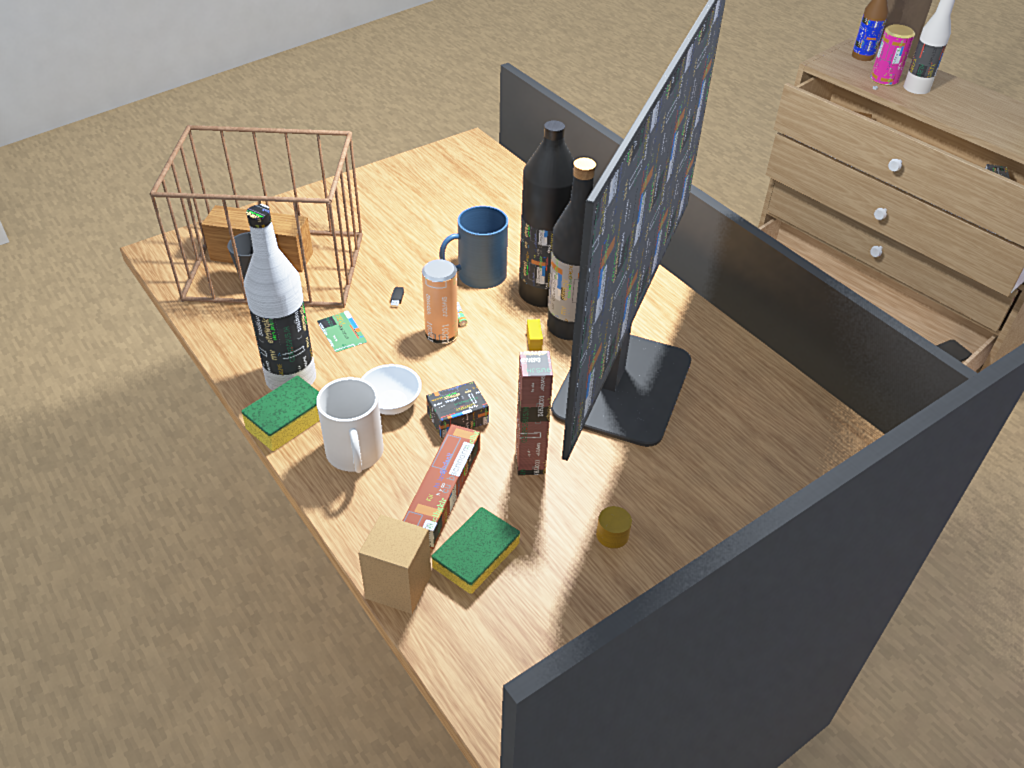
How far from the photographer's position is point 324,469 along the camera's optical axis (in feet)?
4.24

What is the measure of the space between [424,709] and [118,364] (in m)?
1.29

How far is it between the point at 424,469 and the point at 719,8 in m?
0.74

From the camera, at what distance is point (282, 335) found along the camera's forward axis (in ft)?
4.31

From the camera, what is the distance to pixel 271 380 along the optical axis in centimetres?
138.2

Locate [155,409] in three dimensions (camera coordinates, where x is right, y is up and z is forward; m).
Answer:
(-0.903, -0.065, 2.356)

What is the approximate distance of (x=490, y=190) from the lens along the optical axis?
1799mm

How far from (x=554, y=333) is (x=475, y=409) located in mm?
239

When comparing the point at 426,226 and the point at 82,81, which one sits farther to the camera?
the point at 82,81

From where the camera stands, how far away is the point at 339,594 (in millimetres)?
1986

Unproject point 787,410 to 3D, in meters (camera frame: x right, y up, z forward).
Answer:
(0.414, -0.040, 1.397)

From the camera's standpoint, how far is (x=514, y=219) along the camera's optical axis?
68.20 inches

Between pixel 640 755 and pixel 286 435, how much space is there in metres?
0.63

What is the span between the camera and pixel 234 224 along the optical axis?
1.57 metres

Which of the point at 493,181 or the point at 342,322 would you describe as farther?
the point at 493,181

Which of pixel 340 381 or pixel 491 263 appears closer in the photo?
pixel 340 381

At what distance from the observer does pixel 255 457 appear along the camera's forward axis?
2.25 m
